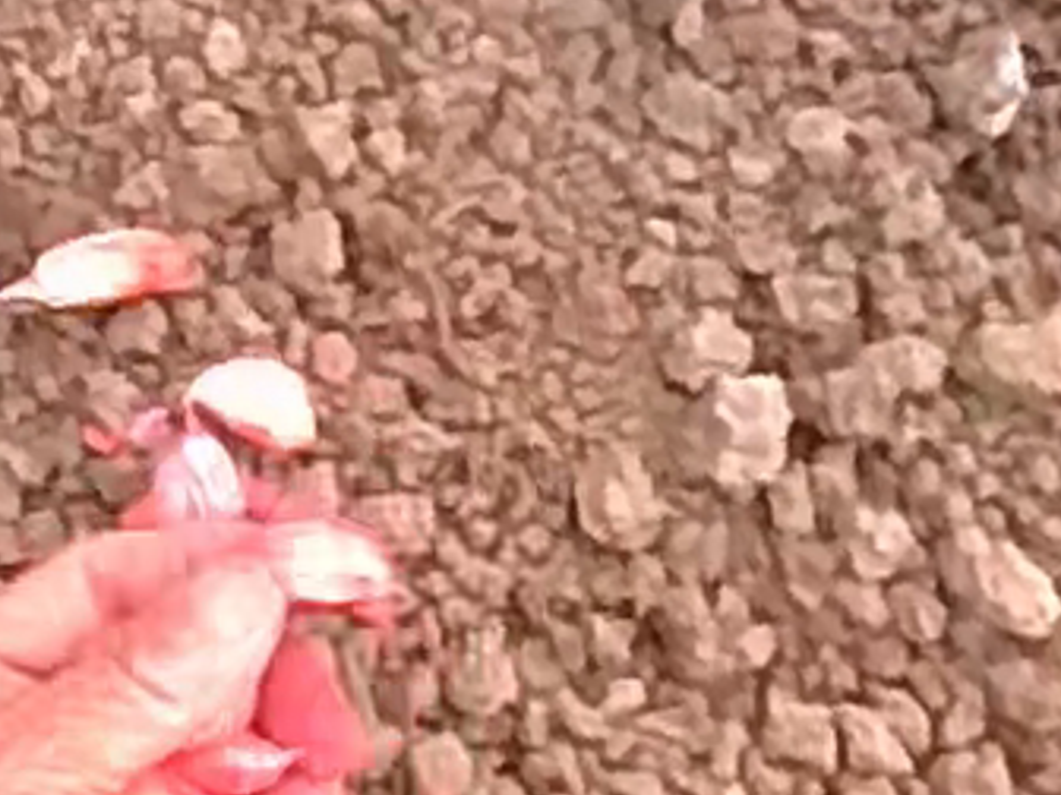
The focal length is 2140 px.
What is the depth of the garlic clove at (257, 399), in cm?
44.8
